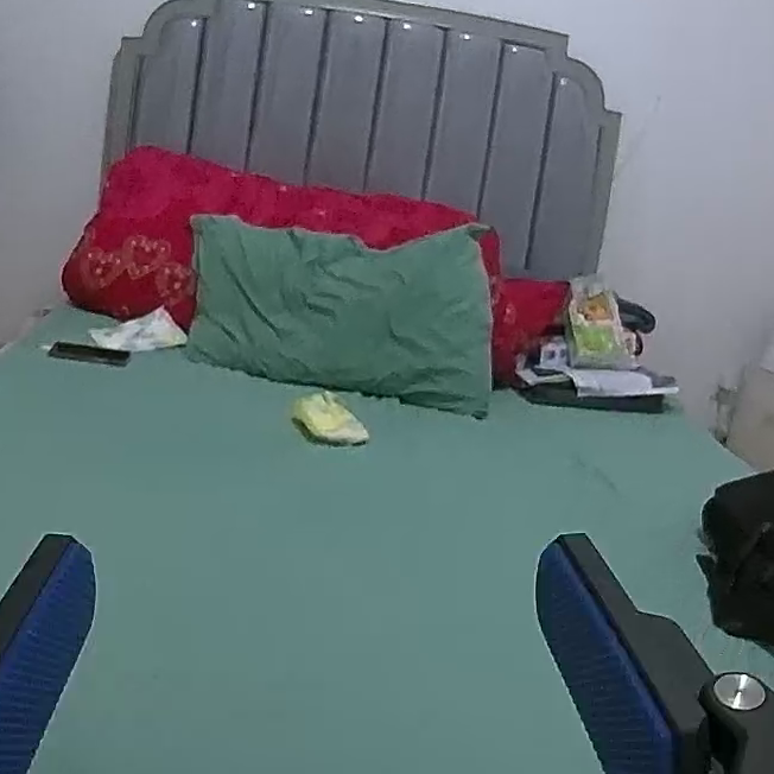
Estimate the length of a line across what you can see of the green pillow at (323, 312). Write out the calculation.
Real size ≈ 59.1 cm
Opposite edges: (196, 305), (491, 322)
Size in pixels = √((491 − 196)² + (322 − 305)²) = 295 px
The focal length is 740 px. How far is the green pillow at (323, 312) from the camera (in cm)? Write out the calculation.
Depth = focal length × real size ÷ size in pixels = 740 × 59.1 ÷ 295 = 148.3 cm
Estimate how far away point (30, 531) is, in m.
0.745
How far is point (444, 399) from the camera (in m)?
1.330
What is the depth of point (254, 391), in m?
1.304
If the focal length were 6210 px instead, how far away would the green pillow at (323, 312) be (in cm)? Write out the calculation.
Depth = focal length × real size ÷ size in pixels = 6210 × 59.1 ÷ 295 = 1244.1 cm
